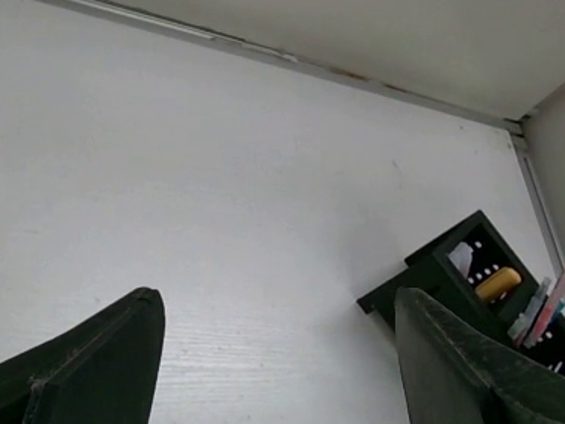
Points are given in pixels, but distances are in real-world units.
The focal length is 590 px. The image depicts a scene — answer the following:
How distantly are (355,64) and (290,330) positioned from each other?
419 mm

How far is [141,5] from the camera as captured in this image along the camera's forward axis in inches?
27.66

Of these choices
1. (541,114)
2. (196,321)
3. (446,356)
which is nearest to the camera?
(446,356)

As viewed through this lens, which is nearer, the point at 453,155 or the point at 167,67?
the point at 167,67

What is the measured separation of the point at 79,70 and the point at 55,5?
87mm

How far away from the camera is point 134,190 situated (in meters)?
0.586

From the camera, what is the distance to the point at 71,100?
0.602 meters

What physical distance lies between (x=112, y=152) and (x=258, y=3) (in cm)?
26.8

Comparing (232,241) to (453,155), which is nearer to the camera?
(232,241)

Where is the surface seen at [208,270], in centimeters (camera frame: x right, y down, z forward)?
(-7.2, 5.7, 58.1)

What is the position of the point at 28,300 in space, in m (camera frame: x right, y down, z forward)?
(-0.209, 0.073, 0.490)

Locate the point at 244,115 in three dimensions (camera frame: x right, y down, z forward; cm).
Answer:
(-4.4, -11.2, 70.3)

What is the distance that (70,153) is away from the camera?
57.2 cm

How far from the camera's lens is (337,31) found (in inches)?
30.59

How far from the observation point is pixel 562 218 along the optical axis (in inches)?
36.55

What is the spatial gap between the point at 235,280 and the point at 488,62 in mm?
533

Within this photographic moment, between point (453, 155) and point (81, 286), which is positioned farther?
point (453, 155)

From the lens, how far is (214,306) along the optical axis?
565mm

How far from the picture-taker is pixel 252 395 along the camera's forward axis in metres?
0.540

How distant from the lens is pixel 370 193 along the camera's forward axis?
73.9 centimetres

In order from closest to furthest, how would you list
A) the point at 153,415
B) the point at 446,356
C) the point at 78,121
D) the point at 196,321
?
the point at 446,356 → the point at 153,415 → the point at 196,321 → the point at 78,121

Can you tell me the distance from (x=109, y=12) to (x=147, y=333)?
2.045 ft

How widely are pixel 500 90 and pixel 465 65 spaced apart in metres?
0.097
